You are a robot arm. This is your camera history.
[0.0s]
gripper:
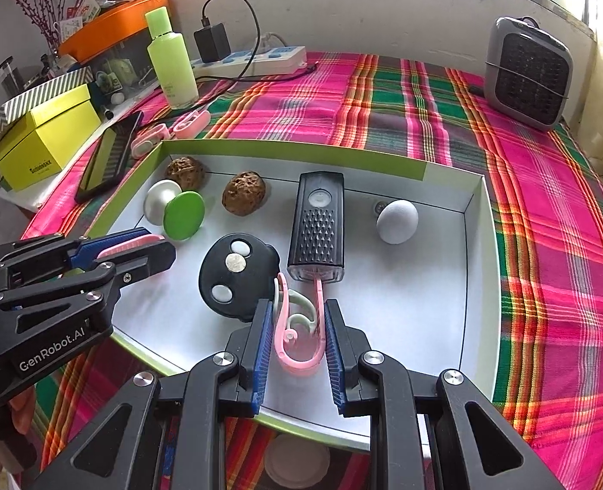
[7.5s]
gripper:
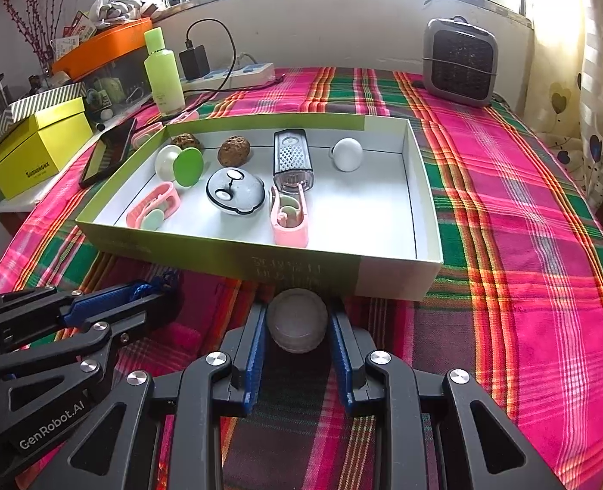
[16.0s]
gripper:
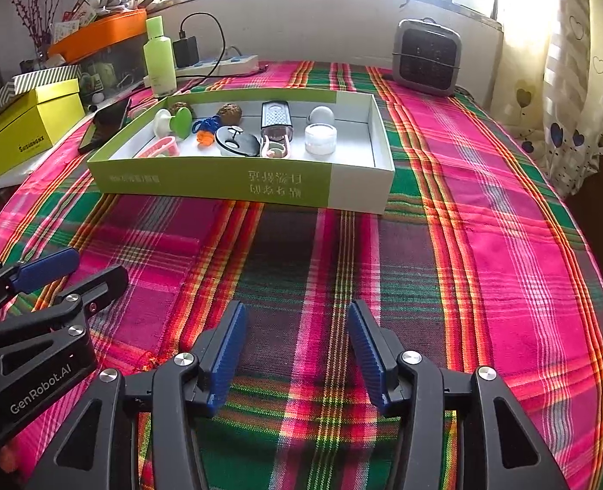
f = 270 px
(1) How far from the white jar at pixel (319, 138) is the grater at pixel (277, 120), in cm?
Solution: 4.1 cm.
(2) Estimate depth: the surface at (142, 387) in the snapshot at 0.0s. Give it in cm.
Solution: 5.9 cm.
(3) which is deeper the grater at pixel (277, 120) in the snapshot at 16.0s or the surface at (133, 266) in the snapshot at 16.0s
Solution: The grater at pixel (277, 120) in the snapshot at 16.0s.
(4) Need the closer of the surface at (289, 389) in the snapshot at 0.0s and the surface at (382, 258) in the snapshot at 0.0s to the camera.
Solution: The surface at (289, 389) in the snapshot at 0.0s.
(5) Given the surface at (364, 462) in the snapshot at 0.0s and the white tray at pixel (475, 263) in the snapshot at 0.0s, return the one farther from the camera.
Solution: The white tray at pixel (475, 263) in the snapshot at 0.0s.
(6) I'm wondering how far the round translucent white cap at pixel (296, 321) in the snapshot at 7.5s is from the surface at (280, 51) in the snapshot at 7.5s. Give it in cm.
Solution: 61.3 cm.
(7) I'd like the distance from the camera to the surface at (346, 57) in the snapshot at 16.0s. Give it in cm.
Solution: 52.7 cm.
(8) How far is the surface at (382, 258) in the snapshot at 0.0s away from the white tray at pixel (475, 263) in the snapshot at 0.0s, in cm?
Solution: 5.5 cm.
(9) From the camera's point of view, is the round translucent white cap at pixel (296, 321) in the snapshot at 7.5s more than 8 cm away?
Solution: Yes.
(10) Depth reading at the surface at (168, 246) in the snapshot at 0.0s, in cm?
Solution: 14.0 cm.
